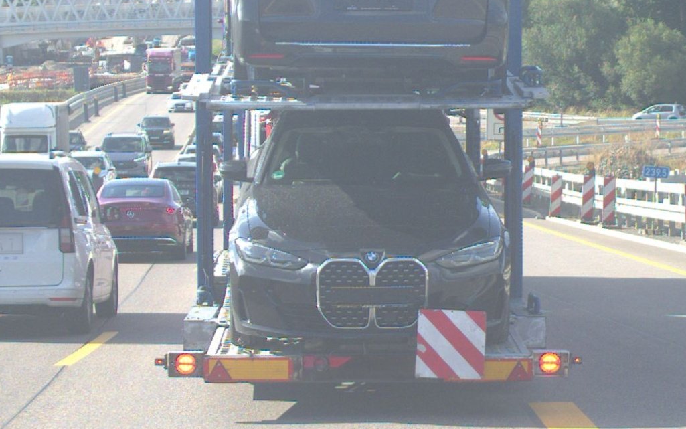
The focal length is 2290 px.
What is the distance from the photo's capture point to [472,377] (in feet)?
46.3

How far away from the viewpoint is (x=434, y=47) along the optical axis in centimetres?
1478

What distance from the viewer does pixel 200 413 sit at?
50.5 ft

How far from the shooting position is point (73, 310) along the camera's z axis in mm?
22447

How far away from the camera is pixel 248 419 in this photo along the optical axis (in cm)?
1460

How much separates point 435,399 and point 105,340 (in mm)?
6994

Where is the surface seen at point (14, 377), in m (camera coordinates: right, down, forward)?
(-2.61, 1.29, 18.29)

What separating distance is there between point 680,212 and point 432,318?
109 ft

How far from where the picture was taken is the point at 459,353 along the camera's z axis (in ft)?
46.4

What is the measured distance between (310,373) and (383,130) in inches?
95.2

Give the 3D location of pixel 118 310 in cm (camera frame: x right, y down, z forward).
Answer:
(-249, 106, 2549)

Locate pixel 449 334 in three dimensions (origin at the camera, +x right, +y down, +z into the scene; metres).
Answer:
(0.65, 0.73, 14.05)

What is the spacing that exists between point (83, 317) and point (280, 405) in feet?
25.2

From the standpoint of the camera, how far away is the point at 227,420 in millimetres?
14542

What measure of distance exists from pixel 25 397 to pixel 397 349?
2752 mm

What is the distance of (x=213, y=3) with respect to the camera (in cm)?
1759

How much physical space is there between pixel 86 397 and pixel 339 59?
3411 mm

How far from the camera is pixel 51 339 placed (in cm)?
2232
